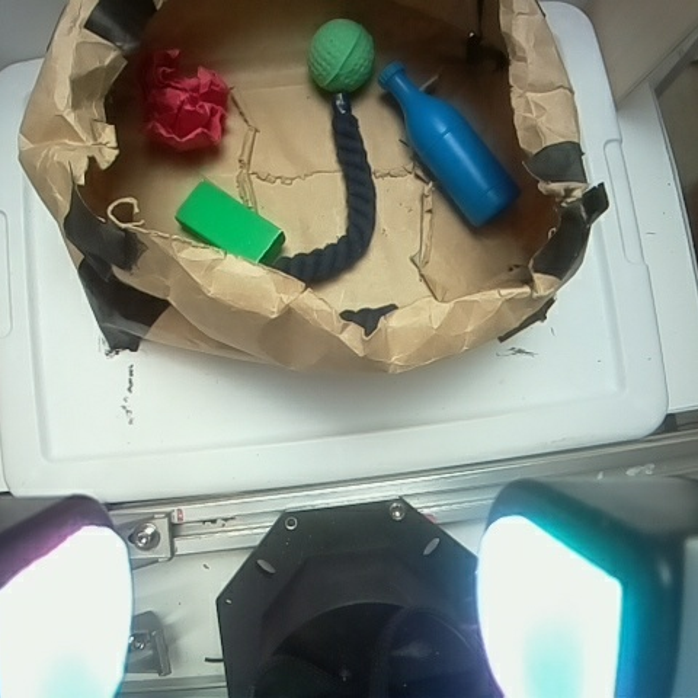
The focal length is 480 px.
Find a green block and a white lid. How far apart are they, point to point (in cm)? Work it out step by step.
Green block: pixel (230, 220), depth ≈ 27.3 cm
White lid: pixel (329, 415), depth ≈ 31.1 cm
Gap in the image plane ≈ 13.0 cm
Depth gap = 31.1 - 27.3 = 3.8 cm
Distance = sqrt(gap in the image plane^2 + depth gap^2) = sqrt(13.0^2 + 3.8^2) = 13.5 cm
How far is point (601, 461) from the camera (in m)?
0.308
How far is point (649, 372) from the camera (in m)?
0.306
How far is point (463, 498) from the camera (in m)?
0.310
